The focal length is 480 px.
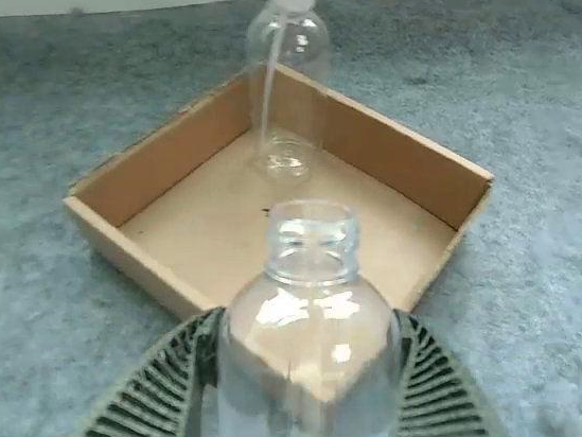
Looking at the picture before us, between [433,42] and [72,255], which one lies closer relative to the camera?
[72,255]

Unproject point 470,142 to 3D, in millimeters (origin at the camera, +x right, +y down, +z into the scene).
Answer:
(121, -51, 326)

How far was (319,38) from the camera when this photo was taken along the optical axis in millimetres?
233

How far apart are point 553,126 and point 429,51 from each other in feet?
0.369

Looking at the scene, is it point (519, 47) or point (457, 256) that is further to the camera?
point (519, 47)

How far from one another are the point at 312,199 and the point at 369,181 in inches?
1.55

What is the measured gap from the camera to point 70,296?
238 mm

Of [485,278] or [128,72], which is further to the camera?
[128,72]

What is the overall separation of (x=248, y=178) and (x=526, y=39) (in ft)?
0.929

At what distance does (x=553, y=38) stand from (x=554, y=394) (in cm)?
32.0

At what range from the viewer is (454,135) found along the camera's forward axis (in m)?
0.329

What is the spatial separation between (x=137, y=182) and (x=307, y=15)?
122 millimetres

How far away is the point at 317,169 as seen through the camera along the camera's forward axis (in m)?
0.301

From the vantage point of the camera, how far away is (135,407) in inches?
3.46

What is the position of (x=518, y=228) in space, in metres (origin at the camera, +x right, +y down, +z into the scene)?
(0.133, 0.006, 0.281)

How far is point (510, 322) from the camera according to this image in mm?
243

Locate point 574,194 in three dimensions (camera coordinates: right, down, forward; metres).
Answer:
(0.177, -0.015, 0.301)

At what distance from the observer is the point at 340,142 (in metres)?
0.298

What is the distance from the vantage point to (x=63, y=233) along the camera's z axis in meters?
0.261

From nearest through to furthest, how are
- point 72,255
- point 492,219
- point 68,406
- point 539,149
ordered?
1. point 68,406
2. point 72,255
3. point 492,219
4. point 539,149

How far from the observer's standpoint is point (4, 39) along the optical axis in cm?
36.5

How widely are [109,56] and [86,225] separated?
18.8cm

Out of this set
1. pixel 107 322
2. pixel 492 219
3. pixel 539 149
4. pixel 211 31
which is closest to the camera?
pixel 107 322
